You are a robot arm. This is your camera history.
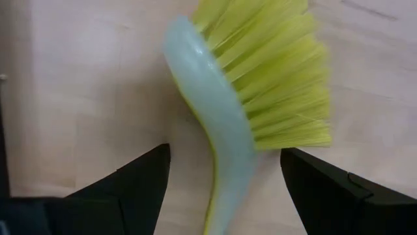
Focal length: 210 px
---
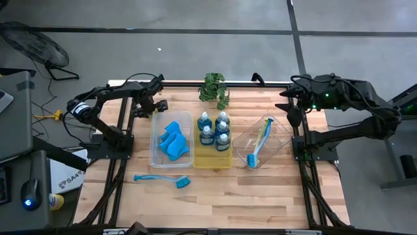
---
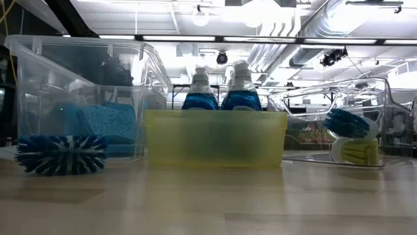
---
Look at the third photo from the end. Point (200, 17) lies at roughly 0.079 metres from the camera.
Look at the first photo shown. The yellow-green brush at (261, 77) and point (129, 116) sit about 0.065 metres from each other.
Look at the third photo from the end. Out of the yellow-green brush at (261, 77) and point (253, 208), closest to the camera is the yellow-green brush at (261, 77).
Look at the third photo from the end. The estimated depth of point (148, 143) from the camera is 0.109 metres.
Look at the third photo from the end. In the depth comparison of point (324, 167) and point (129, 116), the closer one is point (324, 167).
